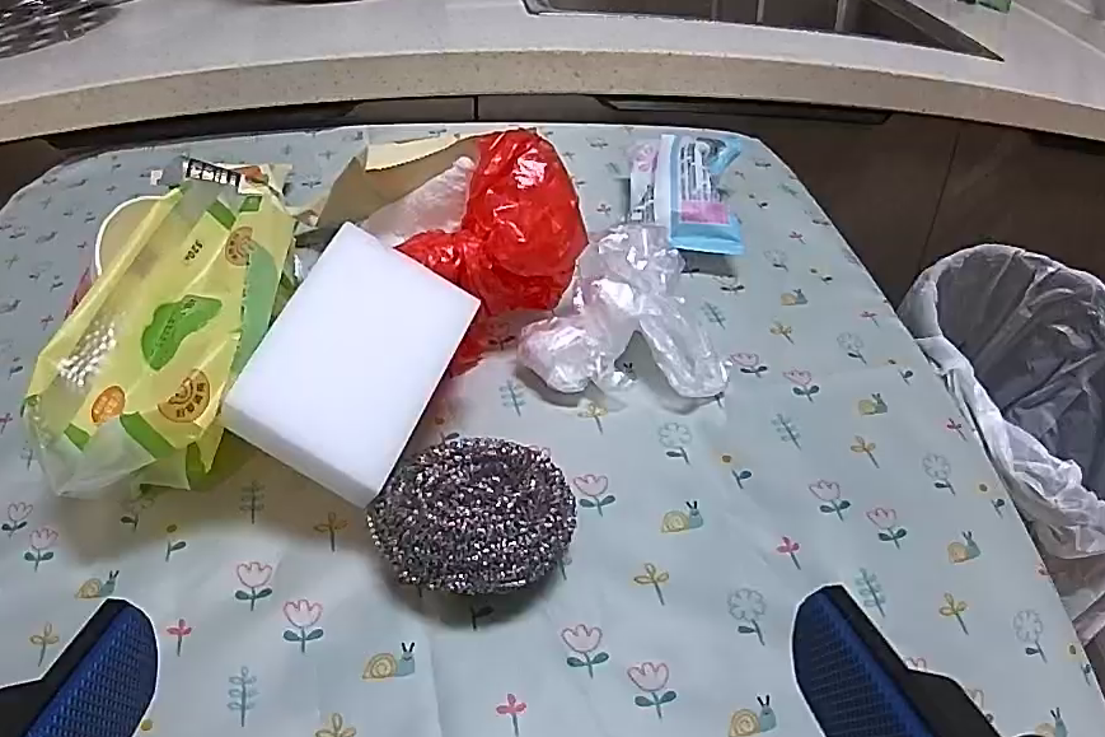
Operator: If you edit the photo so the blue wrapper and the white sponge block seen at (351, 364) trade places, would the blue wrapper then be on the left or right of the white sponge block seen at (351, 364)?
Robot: Left
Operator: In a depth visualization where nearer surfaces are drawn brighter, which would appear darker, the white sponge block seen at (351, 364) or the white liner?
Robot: The white liner
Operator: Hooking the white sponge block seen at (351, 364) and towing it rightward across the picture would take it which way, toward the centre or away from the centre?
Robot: Toward the centre
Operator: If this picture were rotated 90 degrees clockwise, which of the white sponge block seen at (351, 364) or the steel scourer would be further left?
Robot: The steel scourer
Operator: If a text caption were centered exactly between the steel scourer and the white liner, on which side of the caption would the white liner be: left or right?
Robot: Right
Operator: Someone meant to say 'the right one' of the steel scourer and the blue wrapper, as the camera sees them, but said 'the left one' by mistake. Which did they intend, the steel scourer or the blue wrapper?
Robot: The blue wrapper
